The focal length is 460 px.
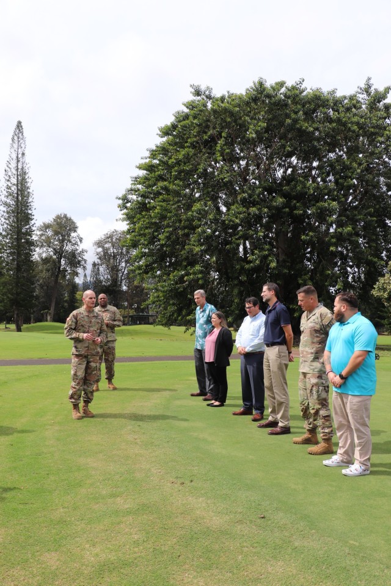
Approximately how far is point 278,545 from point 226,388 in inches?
225

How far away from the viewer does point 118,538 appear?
136 inches

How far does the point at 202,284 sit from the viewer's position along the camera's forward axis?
1071 inches

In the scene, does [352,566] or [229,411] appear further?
[229,411]

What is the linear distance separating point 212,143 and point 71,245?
145ft

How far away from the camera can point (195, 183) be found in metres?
27.8

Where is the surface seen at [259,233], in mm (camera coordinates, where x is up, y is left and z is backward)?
(3329, -3602, -25766)

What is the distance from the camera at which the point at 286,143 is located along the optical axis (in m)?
26.3

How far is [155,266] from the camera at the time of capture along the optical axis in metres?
30.1

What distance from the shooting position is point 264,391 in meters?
8.48

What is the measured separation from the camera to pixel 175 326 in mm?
72875

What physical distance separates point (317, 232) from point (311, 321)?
21996 mm

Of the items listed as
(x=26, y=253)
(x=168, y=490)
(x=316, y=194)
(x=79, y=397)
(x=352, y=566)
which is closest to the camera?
(x=352, y=566)

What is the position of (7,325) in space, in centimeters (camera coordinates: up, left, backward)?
(-533, 3120, -7656)

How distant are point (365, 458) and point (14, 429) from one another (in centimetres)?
497

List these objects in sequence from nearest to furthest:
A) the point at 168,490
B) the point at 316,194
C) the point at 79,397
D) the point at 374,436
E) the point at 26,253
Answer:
the point at 168,490 < the point at 374,436 < the point at 79,397 < the point at 316,194 < the point at 26,253

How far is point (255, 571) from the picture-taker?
2.99m

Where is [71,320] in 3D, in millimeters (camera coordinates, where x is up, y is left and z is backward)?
(-480, 2145, -7953)

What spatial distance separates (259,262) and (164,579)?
76.8 feet

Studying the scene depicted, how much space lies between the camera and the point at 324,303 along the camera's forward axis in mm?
26562

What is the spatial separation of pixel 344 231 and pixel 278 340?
65.5ft

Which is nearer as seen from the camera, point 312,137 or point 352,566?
point 352,566
